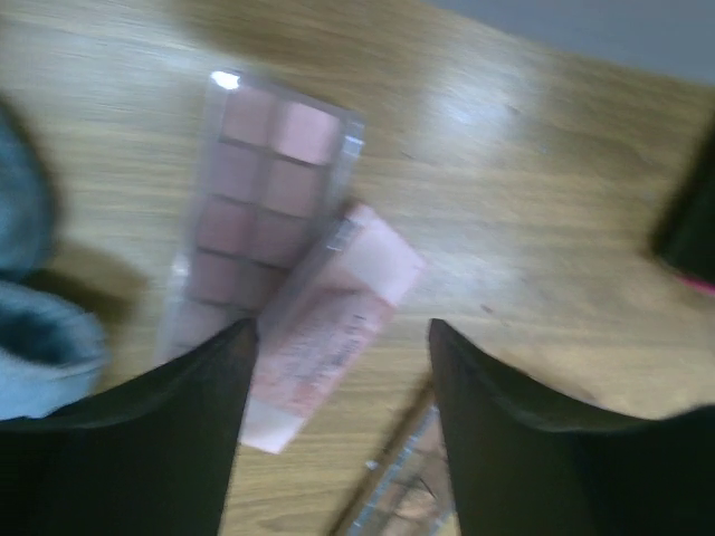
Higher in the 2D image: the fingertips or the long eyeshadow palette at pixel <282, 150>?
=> the long eyeshadow palette at pixel <282, 150>
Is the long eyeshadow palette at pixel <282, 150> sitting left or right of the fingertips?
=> left
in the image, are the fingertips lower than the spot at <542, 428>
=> no
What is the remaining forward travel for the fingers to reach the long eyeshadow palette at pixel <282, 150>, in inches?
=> 2.2in
